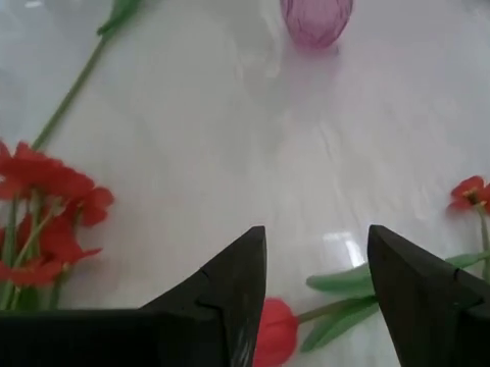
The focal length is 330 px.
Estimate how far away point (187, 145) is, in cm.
25.5
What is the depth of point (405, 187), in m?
0.24
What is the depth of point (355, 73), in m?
0.29
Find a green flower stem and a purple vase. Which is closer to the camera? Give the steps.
Green flower stem: pixel (337, 306), depth ≈ 20.1 cm
Purple vase: pixel (316, 18), depth ≈ 25.6 cm
Depths: 20.1 < 25.6
Closer to the camera: green flower stem
